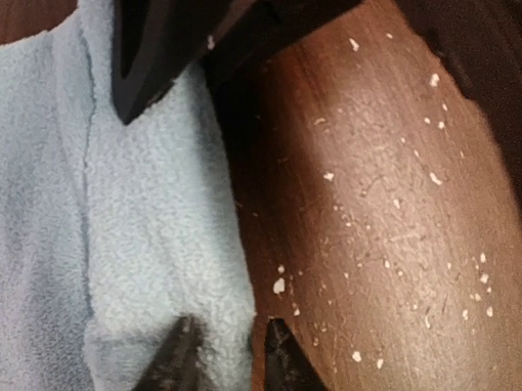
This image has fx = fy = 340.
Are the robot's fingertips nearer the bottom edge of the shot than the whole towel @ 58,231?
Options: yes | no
yes
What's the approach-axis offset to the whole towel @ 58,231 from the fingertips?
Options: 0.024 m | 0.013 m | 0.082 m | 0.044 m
0.024 m
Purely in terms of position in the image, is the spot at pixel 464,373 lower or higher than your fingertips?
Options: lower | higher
lower
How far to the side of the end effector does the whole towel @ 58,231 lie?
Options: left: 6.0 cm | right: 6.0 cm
left: 6.0 cm
